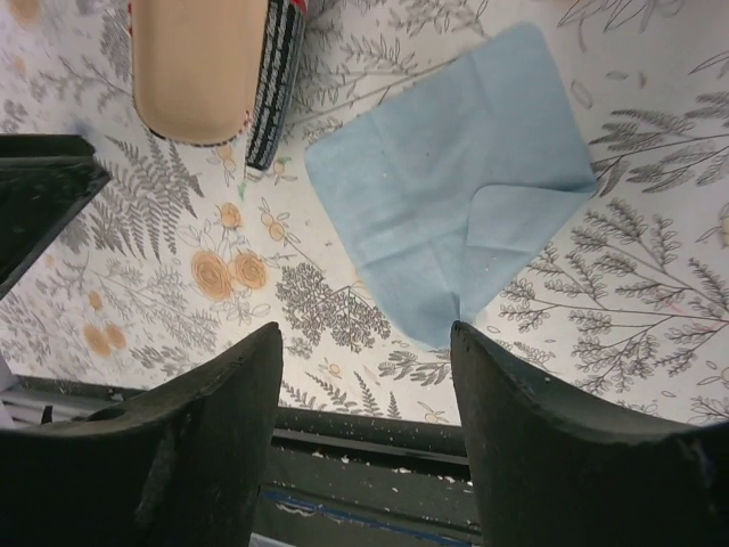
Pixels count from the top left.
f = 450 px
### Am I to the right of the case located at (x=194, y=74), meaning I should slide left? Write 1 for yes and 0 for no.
1

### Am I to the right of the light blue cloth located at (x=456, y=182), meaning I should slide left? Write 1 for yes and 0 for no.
0

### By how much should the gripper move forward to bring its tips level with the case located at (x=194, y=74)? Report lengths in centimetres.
14.5 cm

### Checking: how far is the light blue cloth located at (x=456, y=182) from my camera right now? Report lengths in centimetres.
22.2 cm

